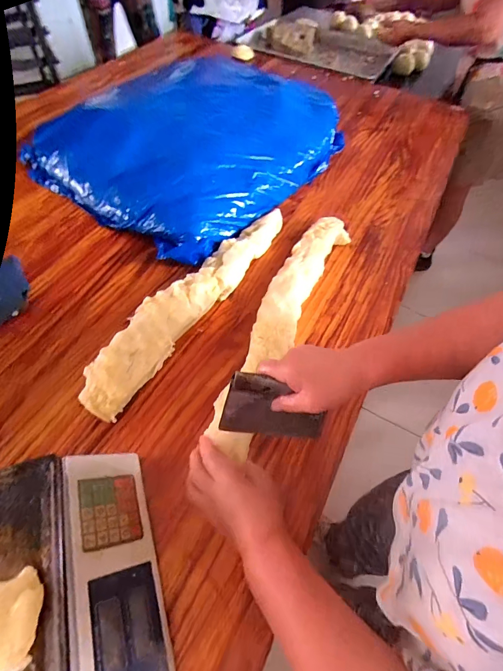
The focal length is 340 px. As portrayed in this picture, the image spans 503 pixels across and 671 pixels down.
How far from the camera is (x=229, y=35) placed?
1.52 m

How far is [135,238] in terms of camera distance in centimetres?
68.9

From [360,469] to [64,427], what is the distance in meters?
1.04

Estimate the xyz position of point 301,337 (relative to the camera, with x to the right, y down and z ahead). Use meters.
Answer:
(0.091, 0.004, 0.611)

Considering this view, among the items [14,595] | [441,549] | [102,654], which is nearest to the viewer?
[441,549]

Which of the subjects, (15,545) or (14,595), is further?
(15,545)

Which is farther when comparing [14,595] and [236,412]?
[236,412]

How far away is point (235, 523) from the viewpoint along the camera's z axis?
378mm

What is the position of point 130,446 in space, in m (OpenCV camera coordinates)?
(-0.174, 0.160, 0.489)

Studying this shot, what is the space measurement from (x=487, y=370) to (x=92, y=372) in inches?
19.14

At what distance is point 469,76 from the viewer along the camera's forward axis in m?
1.22

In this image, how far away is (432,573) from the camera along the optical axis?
215 millimetres

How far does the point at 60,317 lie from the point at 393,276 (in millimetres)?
650

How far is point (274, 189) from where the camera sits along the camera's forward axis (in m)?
0.79

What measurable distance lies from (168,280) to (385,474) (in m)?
1.04

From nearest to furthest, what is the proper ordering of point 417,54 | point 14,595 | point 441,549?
point 441,549
point 14,595
point 417,54

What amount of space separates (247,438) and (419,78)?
1829 mm

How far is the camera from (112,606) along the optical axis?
353mm

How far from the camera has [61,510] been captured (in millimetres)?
356

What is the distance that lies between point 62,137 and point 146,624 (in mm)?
938

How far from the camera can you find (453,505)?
0.23m

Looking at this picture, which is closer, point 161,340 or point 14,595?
point 14,595

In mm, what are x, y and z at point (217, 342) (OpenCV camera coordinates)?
(-59, 13, 600)
